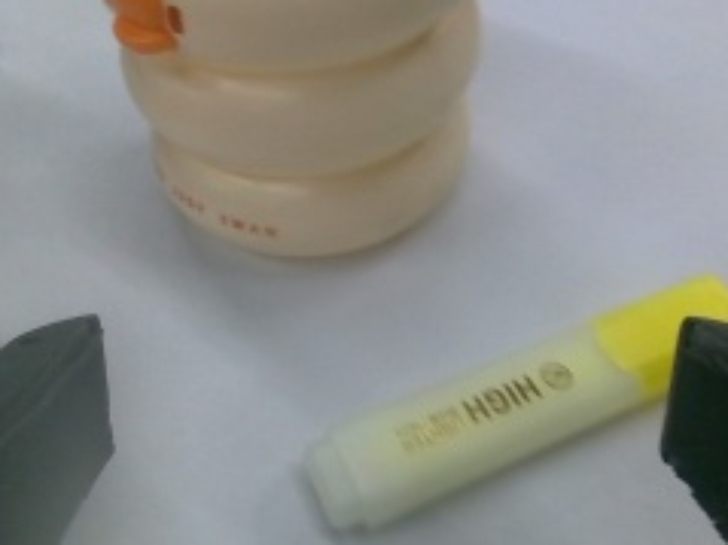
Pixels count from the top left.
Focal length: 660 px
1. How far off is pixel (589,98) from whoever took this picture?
~253 mm
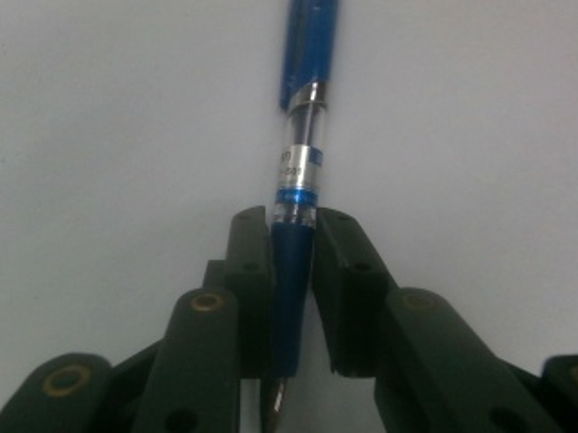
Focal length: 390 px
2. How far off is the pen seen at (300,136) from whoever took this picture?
~100 mm
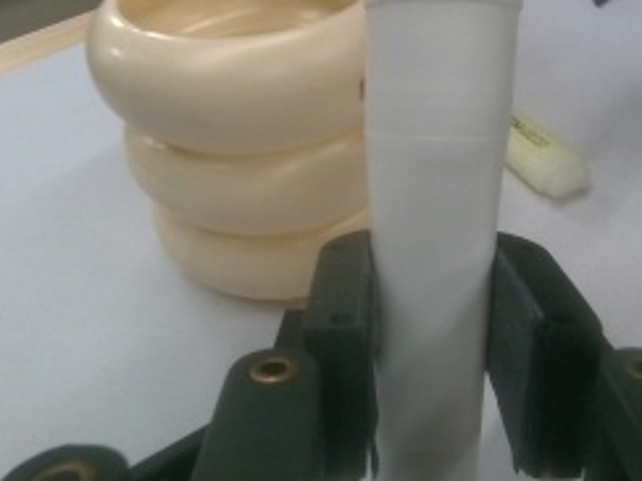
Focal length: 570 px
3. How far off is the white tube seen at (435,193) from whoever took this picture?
~80 mm
